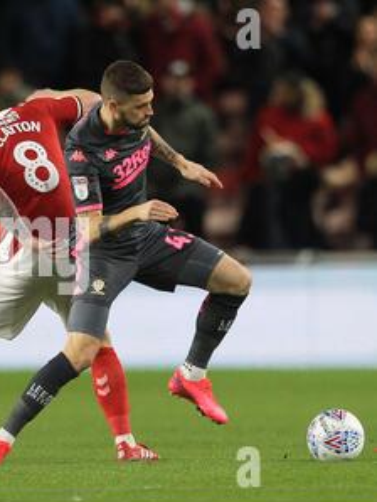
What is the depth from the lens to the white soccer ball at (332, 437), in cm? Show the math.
Edge pixels: (306, 434), (365, 434)
Real size across the line of sight ≈ 32.3 cm
Apparent size = 365 - 306 = 59 px
Focal length ≈ 1970 px
Depth = focal length × real size / apparent size = 1970 × 32.3 / 59 = 1078.5 cm
